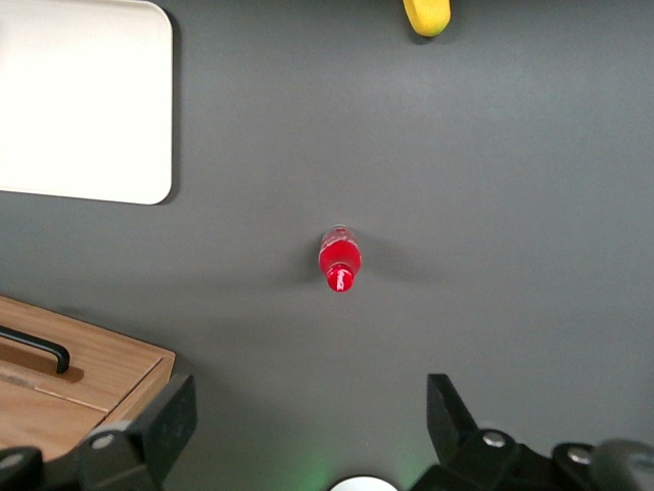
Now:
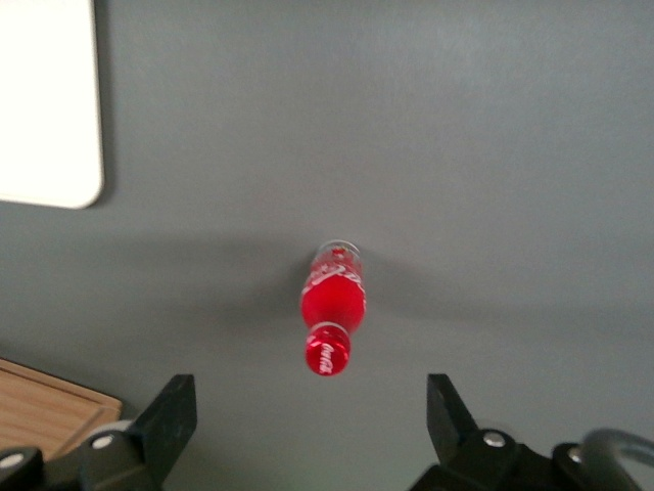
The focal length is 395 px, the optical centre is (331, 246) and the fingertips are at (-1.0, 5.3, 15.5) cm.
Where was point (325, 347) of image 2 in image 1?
[339, 273]
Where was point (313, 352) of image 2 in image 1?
[331, 277]
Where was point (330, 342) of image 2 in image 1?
[342, 270]
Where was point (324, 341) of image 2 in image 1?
[338, 270]
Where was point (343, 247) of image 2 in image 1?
[344, 228]
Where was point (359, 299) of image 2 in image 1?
[357, 254]
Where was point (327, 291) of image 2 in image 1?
[337, 247]
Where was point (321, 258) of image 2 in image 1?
[329, 234]
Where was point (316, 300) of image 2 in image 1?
[330, 251]
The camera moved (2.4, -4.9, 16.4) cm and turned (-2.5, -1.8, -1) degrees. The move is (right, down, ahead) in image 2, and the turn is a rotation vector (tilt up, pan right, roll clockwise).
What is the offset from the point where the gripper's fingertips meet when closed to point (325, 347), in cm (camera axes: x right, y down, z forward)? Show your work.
Same point in image 1: (339, 273)
Lens distortion: small
Corrected for the turn = (339, 273) rotated by (2.5, 1.8, 1) degrees = (351, 256)
Parallax in y = 256 - 347 = -91 px
Pixels from centre = 256 - 246 = 10 px
Depth = (focal length * move down - pixels from centre * move ahead) / parallax = (395 * (-4.9) - 10 * 16.4) / (-91) = (-1935.5 - 164) / (-91) = -2099.5 / (-91) = 23.1 cm
Right of the camera = (x - centre x) * depth / focal length = (325 - 331) * 23.1 / 395 = -0.4 cm
Down from the camera = (y - centre y) * depth / focal length = (347 - 246) * 23.1 / 395 = 5.9 cm
From the fingertips = (right, down, depth) - fingertips = (-0.4, 5.9, 23.1) - (-1.0, 5.3, 15.5) = (0.6, 0.6, 7.6) cm
Between the fingers? no
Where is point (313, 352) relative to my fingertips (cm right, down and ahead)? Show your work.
Same point in image 1: (331, 277)
Lens distortion: small
Corrected for the turn = (331, 277) rotated by (2.5, 1.8, 1) degrees = (343, 260)
Parallax in y = 260 - 352 = -92 px
Pixels from centre = 260 - 246 = 14 px
Depth = (focal length * move down - pixels from centre * move ahead) / parallax = (395 * (-4.9) - 14 * 16.4) / (-92) = (-1935.5 - 229.6) / (-92) = -2165.1 / (-92) = 23.5 cm
Right of the camera = (x - centre x) * depth / focal length = (313 - 331) * 23.5 / 395 = -1.1 cm
Down from the camera = (y - centre y) * depth / focal length = (352 - 246) * 23.5 / 395 = 6.3 cm
From the fingertips = (right, down, depth) - fingertips = (-1.1, 6.3, 23.5) - (-1.0, 5.3, 15.5) = (-0.1, 1.0, 8.0) cm
Between the fingers? no
